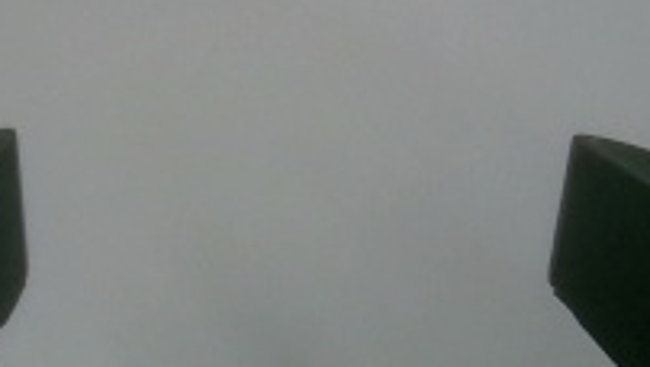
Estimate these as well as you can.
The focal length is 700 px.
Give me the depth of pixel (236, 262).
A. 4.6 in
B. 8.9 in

B

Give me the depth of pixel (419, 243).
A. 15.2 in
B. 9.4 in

B

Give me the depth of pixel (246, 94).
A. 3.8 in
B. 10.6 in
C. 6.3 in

B

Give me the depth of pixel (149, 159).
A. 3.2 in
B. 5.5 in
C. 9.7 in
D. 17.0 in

C

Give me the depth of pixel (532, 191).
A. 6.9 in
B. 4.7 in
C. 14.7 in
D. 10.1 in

D

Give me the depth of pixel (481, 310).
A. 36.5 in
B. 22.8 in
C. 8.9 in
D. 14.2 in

C

